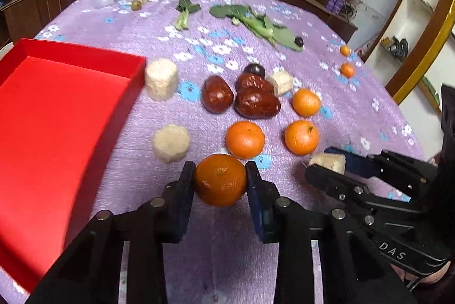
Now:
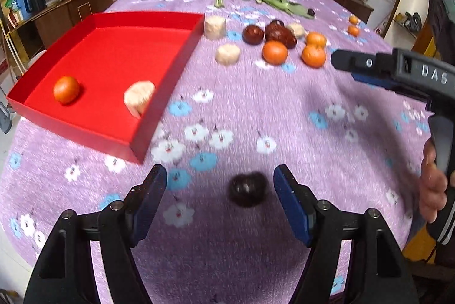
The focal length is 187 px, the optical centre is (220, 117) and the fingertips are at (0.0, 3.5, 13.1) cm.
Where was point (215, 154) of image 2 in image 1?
out of view
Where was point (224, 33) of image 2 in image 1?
[175, 89]
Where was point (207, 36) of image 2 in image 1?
[149, 92]
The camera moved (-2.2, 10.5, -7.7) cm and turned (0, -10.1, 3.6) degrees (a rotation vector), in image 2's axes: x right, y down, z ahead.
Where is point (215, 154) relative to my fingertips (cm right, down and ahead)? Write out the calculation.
In image 1: out of view, so can't triangulate
Estimated depth ≈ 15.2 cm
Right of the camera = (x − centre x) × depth ÷ focal length = (215 − 220) × 15.2 ÷ 187 = -0.4 cm
Down from the camera = (y − centre y) × depth ÷ focal length = (154 − 117) × 15.2 ÷ 187 = 3.0 cm
From the fingertips = (right, down, depth) − fingertips = (-0.4, 3.0, 15.2) − (0.0, 3.5, 13.1) = (-0.4, -0.5, 2.1) cm
Between the fingers? no
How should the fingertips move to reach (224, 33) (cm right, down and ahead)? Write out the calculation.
In image 1: (175, 89)
Lens distortion: too large to triangulate
Estimated depth ≈ 27.4 cm
Right of the camera ≈ 0.6 cm
Down from the camera ≈ -13.3 cm
From the fingertips = (right, down, depth) − fingertips = (0.6, -13.3, 27.4) − (0.0, 3.5, 13.1) = (0.6, -16.8, 14.3) cm
Between the fingers? no
